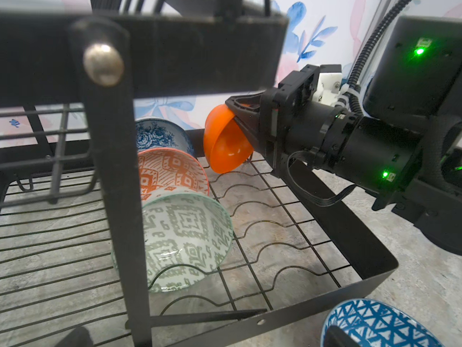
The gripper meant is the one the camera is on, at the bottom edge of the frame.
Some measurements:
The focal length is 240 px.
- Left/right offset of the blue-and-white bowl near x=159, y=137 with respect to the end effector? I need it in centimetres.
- 6.0 cm left, approximately.
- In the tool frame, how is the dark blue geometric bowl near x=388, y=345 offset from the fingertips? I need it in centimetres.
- Go 17.8 cm right, 13.1 cm down and 8.5 cm forward.
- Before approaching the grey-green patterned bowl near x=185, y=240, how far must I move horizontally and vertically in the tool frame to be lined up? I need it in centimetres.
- Go 2.3 cm left and 7.9 cm down.
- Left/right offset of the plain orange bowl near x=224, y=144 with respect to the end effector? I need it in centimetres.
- 3.1 cm right, approximately.
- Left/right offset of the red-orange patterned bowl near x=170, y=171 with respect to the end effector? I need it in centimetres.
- 3.7 cm left, approximately.
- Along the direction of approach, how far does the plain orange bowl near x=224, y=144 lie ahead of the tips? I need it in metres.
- 0.303 m more.
